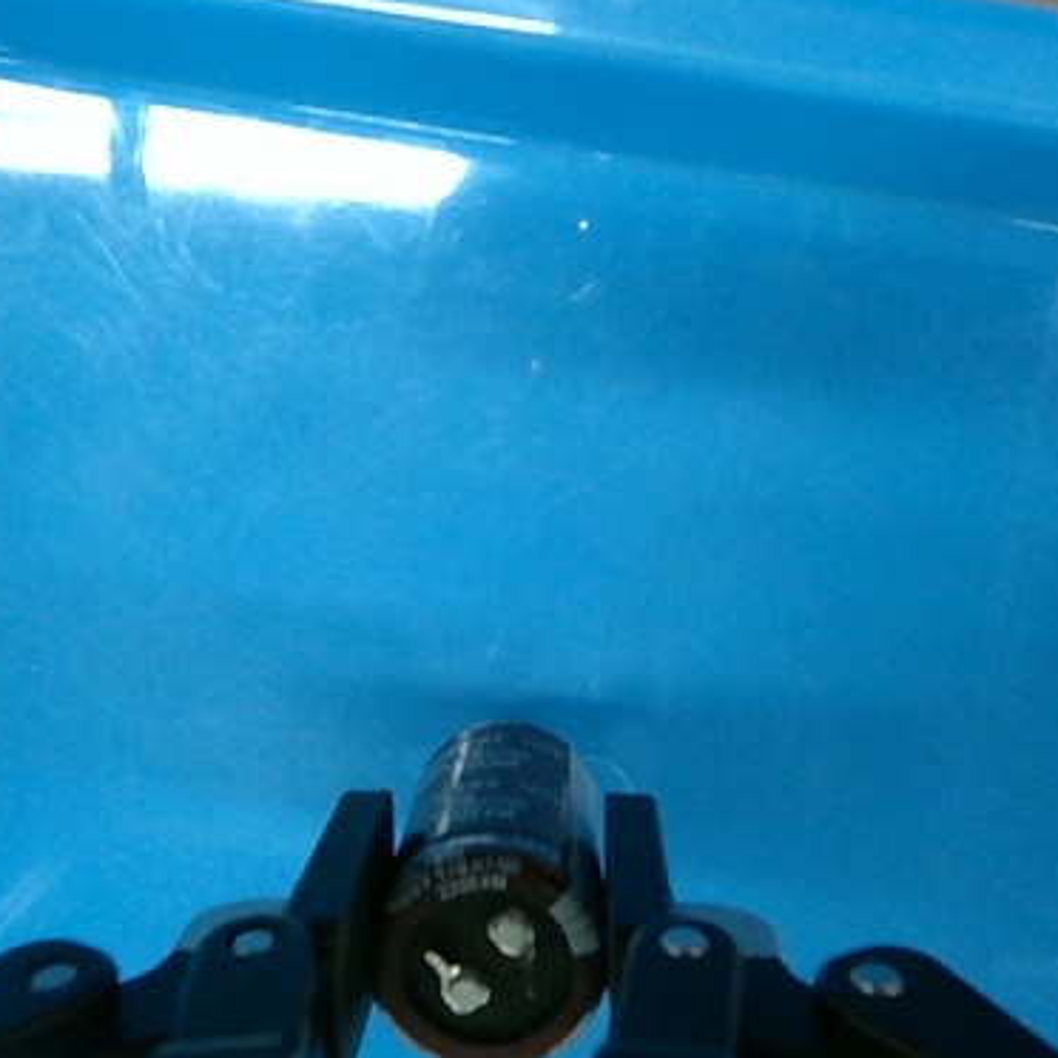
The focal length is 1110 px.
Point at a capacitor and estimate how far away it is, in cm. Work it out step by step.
Pixel: (487, 883)
Edge pixels: (395, 873), (603, 920)
Size in the image = √((603 - 395)² + (920 - 873)²) = 213 px
Physical size ≈ 2.6 cm
Depth = focal length · physical size / size in the image = 1110 · 2.6 / 213 = 13.5 cm
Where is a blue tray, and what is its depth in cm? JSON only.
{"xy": [837, 55], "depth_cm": 13.6}
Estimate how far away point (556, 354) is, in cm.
17.7
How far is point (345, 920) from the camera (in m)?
0.128
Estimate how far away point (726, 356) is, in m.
0.175
